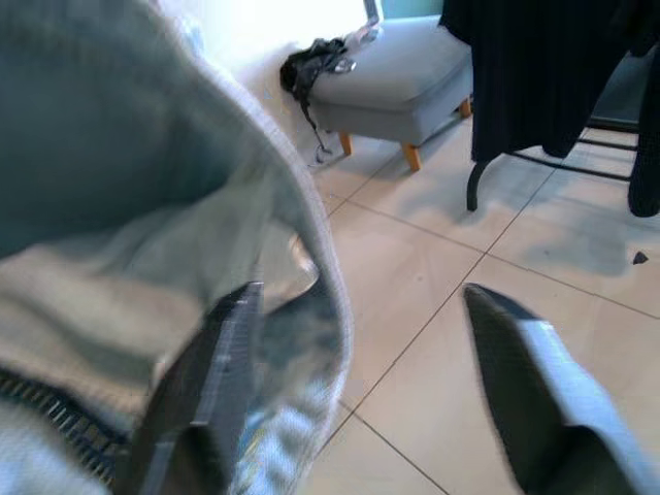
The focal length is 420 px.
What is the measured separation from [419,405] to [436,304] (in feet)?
0.81

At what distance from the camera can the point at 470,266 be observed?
1.05 m

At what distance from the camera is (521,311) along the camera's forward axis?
9.4 cm

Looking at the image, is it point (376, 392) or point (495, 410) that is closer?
point (495, 410)

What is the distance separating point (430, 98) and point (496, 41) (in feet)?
1.15

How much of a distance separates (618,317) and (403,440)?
1.672ft

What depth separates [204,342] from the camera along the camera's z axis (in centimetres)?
8.4

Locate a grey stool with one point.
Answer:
[393, 83]

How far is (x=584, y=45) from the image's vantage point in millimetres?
840

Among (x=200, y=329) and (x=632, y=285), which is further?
(x=632, y=285)

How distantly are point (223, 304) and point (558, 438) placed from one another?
0.07 meters

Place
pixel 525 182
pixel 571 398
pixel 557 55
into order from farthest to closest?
pixel 525 182 > pixel 557 55 > pixel 571 398

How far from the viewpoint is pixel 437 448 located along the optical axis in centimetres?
80.9

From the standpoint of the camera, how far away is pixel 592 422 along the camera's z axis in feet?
0.22

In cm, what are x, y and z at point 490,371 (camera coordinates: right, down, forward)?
(3.6, 2.9, 9.4)

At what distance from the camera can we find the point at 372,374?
0.94 metres

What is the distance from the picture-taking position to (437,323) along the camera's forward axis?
976 millimetres

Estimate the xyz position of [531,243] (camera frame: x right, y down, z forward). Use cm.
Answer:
(50.2, 0.7, 104.2)

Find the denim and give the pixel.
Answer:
(123, 206)
